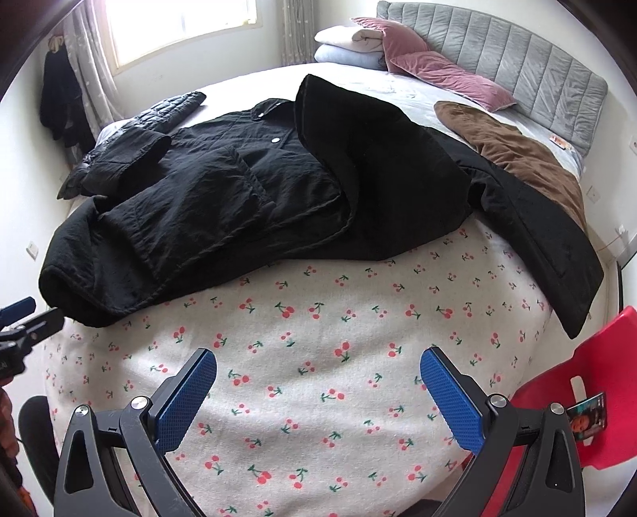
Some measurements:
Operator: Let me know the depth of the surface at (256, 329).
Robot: Around 22.9 centimetres.
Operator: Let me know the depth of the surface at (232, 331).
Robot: Around 22.7 centimetres.
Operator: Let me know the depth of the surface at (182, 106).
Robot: Around 60.7 centimetres.
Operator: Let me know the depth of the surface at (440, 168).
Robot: Around 21.4 centimetres.
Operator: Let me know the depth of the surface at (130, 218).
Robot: Around 25.6 centimetres.
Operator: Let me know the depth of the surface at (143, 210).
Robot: Around 26.1 centimetres.
